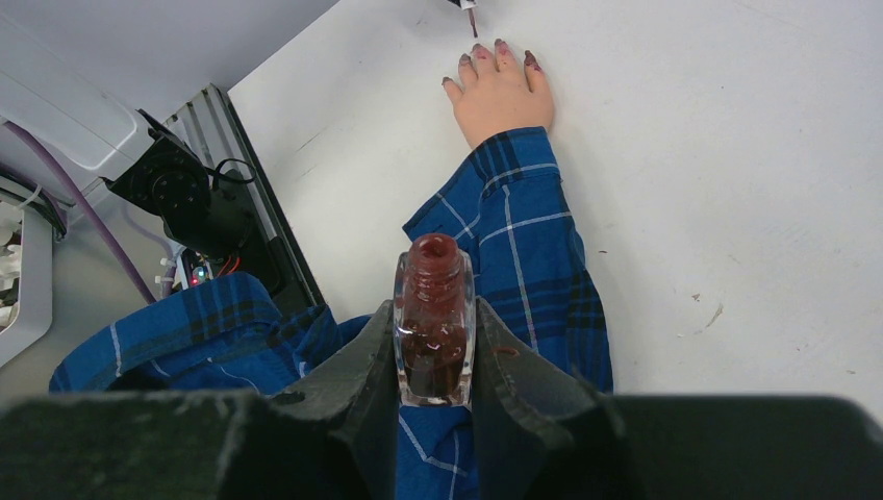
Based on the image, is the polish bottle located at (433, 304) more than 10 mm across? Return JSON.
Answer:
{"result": true}
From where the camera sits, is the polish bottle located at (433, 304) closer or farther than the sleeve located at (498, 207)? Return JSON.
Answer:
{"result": "closer"}
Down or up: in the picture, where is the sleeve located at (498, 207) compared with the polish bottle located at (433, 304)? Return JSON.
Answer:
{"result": "up"}
